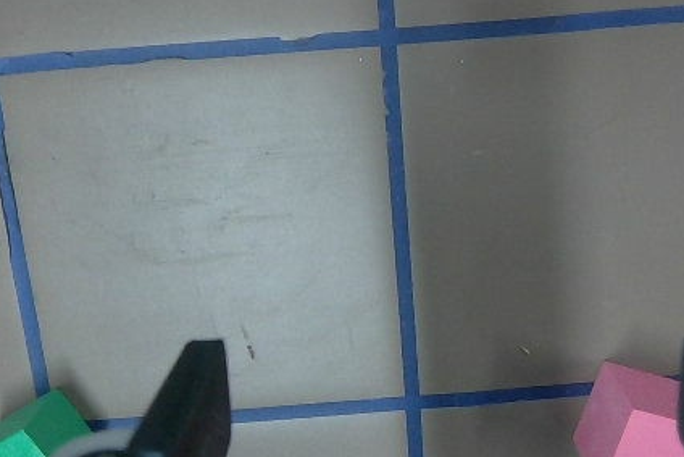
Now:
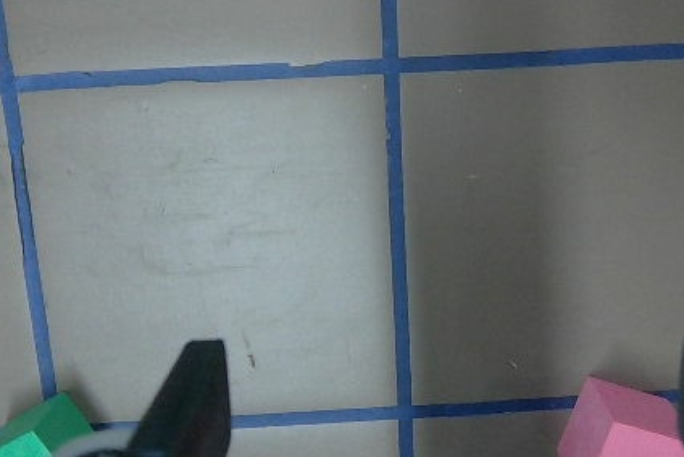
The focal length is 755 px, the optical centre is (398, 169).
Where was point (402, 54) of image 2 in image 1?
[399, 24]
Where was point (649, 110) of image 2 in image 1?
[664, 78]
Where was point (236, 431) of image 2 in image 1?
[236, 427]
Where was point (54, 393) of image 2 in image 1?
[46, 390]
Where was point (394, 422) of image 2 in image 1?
[401, 413]
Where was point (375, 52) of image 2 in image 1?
[370, 23]
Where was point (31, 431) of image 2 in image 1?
[22, 430]
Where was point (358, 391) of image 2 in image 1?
[363, 382]
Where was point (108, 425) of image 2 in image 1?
[104, 423]
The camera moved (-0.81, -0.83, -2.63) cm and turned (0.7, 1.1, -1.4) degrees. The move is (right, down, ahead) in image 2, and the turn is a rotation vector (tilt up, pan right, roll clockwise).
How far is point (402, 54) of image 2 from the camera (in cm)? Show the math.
In image 1: (399, 24)
Lens distortion: small
Without the rotation = (399, 24) rotated by (-0.7, -1.1, 1.4) degrees = (388, 33)
Parallax in y = 33 - 54 = -21 px
Pixels from centre = 33 - 169 = -136 px
Depth = (focal length * move down - pixels from centre * move ahead) / parallax = (755 * (-0.83) - (-136) * (-2.63)) / (-21) = (-626.65 - 357.68) / (-21) = -984.33 / (-21) = 46.9 cm
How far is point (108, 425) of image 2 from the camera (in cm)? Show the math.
In image 1: (104, 423)
Lens distortion: small
Without the rotation = (104, 423) rotated by (-0.7, -1.1, 1.4) degrees = (80, 428)
Parallax in x = 80 - 108 = -28 px
Pixels from centre = 80 - 398 = -318 px
Depth = (focal length * move right - pixels from centre * move ahead) / parallax = (755 * (-0.81) - (-318) * (-2.63)) / (-28) = (-611.55 - 836.34) / (-28) = -1447.89 / (-28) = 51.7 cm
